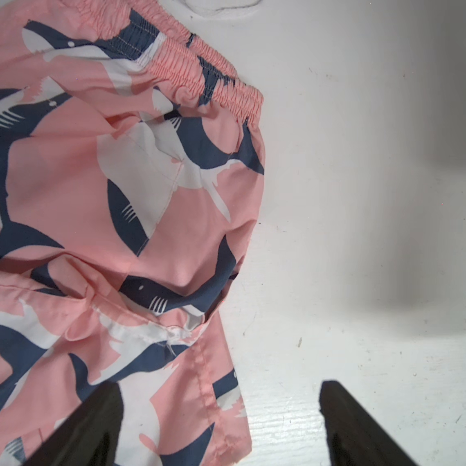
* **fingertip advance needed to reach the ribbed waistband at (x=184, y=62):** 16 centimeters
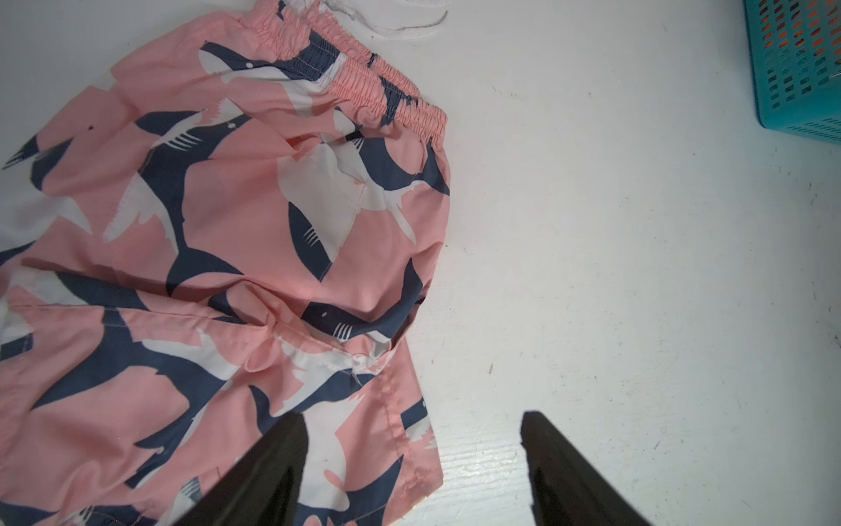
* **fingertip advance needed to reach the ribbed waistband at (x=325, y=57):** 16 centimeters
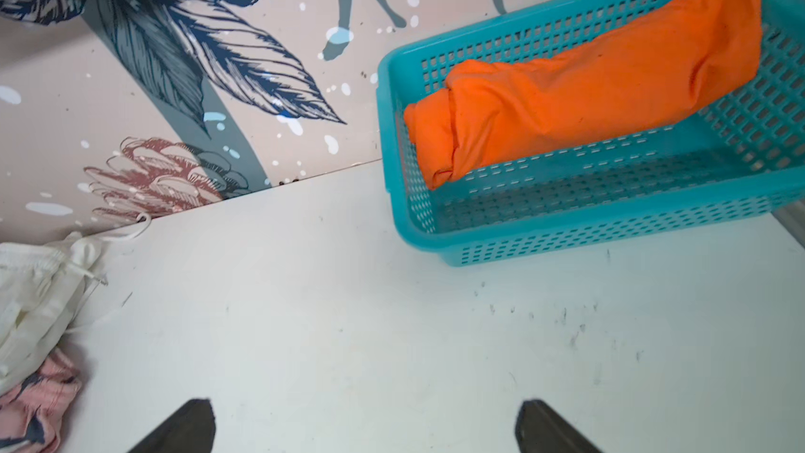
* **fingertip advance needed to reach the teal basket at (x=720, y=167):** 25 centimeters
